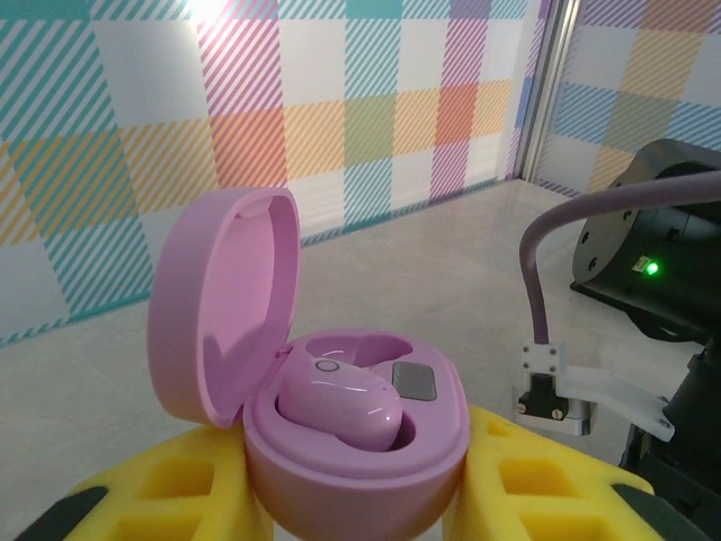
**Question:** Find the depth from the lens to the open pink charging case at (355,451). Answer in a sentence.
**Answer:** The open pink charging case at (355,451) sits 64 mm from the camera.

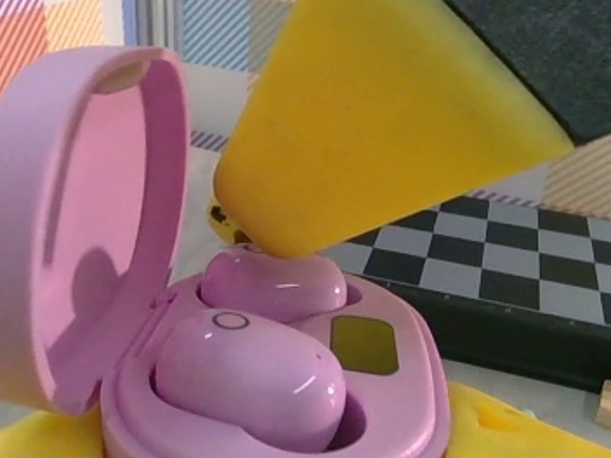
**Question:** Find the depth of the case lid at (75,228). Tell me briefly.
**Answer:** The case lid at (75,228) sits 81 mm from the camera.

